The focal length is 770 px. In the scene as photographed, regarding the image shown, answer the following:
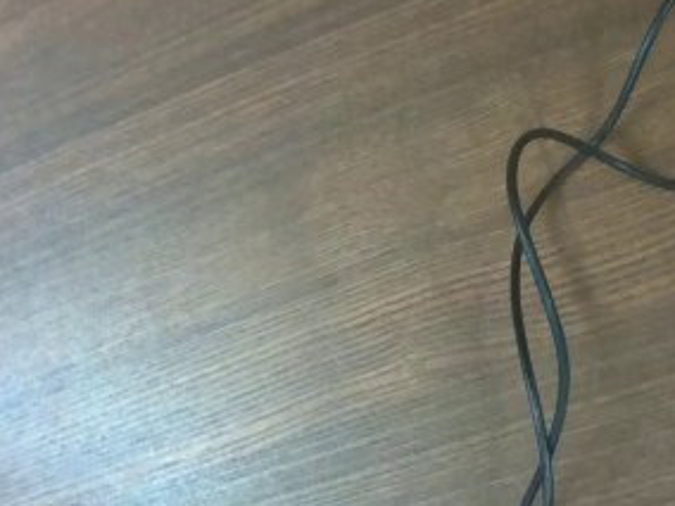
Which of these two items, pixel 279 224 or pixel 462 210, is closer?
pixel 462 210

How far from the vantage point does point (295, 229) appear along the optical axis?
321 millimetres

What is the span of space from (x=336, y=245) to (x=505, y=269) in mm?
69

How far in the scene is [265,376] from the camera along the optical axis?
0.319m

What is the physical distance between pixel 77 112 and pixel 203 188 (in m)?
0.071

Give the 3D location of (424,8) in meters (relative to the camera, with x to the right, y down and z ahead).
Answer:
(0.035, -0.099, 0.311)

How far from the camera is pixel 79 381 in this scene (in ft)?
1.144

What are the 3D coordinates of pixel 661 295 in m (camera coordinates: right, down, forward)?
(0.118, 0.016, 0.267)

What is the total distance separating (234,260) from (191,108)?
0.069 meters

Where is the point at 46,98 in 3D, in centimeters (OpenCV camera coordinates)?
(-12.6, -6.8, 37.0)

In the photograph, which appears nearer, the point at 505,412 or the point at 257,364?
the point at 505,412

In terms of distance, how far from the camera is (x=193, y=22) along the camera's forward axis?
1.140 ft

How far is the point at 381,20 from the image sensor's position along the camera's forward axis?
0.317 metres

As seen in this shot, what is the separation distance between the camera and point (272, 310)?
0.321m

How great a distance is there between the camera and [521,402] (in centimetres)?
28.1

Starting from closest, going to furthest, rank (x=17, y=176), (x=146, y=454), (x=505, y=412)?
(x=505, y=412) → (x=146, y=454) → (x=17, y=176)

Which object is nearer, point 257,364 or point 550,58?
point 550,58

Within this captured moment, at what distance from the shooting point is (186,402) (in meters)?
0.330

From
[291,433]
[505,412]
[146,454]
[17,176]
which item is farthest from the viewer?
[17,176]

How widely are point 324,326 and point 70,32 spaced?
0.178m

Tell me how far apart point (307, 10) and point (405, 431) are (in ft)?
0.579

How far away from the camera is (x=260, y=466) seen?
1.036 feet
